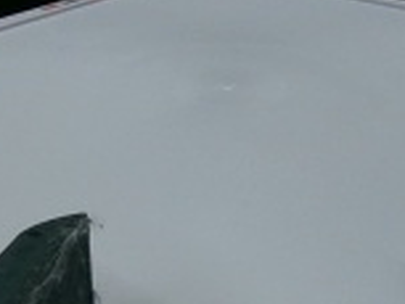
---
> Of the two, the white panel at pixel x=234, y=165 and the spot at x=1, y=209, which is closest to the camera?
the spot at x=1, y=209
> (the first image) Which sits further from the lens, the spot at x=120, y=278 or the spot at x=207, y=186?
the spot at x=207, y=186
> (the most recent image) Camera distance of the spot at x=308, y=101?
8.2 inches
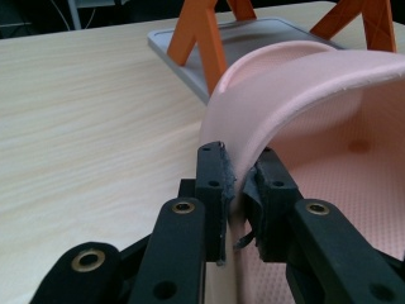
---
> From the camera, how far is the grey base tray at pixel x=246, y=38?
15.4 inches
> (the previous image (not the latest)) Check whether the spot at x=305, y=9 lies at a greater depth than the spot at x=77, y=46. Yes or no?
yes
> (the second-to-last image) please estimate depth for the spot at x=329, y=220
5.7 inches
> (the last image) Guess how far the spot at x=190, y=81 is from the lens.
11.6 inches
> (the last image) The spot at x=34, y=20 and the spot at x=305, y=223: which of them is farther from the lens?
the spot at x=34, y=20
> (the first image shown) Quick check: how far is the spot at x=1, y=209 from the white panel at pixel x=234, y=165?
2.6 inches
